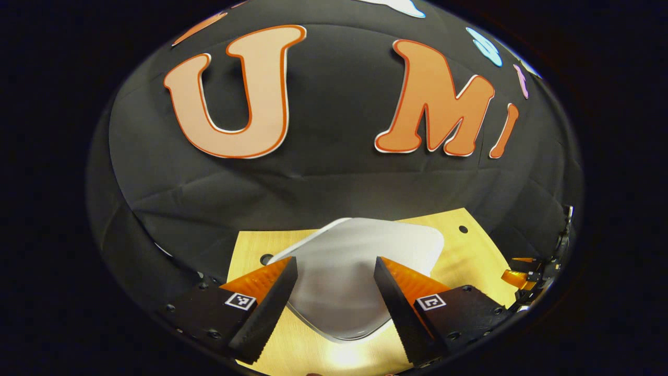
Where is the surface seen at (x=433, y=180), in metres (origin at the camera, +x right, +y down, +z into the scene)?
(0.324, -0.051, 0.476)

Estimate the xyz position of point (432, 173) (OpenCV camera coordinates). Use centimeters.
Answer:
(30.0, -7.3, 44.6)

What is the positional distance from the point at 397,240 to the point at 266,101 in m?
0.312

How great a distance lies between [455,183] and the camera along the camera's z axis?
20.37 inches

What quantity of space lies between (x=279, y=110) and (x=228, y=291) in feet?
0.940

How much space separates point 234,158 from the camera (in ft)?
1.079

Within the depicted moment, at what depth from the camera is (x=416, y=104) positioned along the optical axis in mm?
264

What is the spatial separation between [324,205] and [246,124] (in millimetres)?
327

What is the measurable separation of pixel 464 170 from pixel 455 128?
0.240 meters

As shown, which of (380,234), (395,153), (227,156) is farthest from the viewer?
(395,153)

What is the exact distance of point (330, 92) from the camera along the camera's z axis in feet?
0.786

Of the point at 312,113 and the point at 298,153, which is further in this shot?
the point at 298,153

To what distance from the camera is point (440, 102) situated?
25.7 cm

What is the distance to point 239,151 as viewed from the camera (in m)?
0.296

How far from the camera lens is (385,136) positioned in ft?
1.049

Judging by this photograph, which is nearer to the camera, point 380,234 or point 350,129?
point 380,234

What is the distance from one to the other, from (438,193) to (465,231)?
1.079ft

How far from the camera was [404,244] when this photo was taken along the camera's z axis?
0.184 metres

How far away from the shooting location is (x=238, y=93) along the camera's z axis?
0.214 m

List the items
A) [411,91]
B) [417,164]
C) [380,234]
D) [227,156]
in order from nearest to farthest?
[380,234], [411,91], [227,156], [417,164]

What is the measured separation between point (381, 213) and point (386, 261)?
47.2 centimetres

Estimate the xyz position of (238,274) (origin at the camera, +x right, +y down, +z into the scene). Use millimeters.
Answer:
(-335, 319, 451)

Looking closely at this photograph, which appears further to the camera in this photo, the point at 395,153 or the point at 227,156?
the point at 395,153
